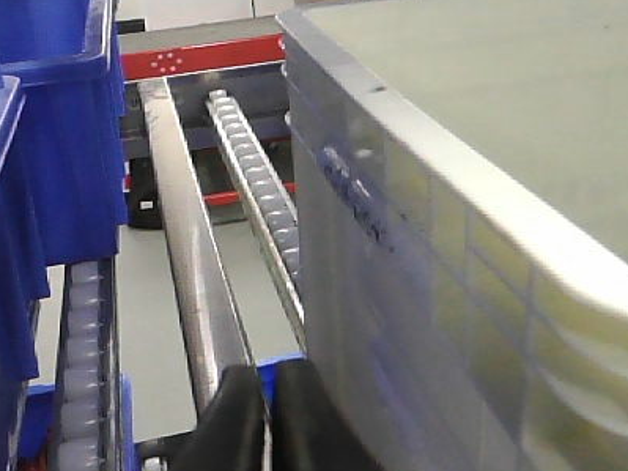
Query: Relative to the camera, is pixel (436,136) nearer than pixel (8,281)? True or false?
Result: true
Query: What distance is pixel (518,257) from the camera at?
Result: It's 16.7 cm away.
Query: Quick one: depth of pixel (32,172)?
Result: It's roughly 55.6 cm from the lens.
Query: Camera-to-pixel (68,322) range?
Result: 54.5 cm.
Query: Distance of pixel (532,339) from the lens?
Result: 16.9 cm.
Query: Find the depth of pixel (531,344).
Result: About 17.1 cm from the camera.
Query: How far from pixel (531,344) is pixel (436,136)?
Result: Straight line: 7.0 cm.
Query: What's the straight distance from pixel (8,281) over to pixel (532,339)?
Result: About 33.2 cm.
